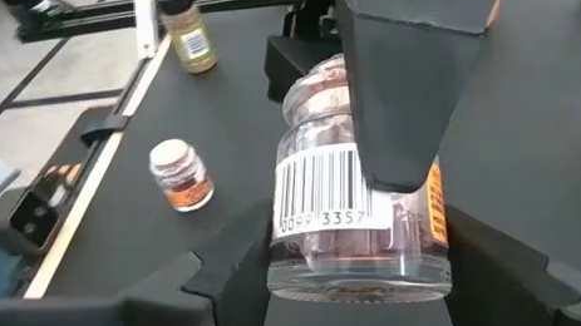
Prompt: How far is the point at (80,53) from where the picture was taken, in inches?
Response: 102.3 in

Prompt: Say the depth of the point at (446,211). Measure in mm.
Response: 98 mm

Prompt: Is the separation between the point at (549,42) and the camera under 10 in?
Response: Nope

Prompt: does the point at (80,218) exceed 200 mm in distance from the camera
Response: Yep

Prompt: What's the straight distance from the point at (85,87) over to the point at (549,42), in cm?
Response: 233.3 cm

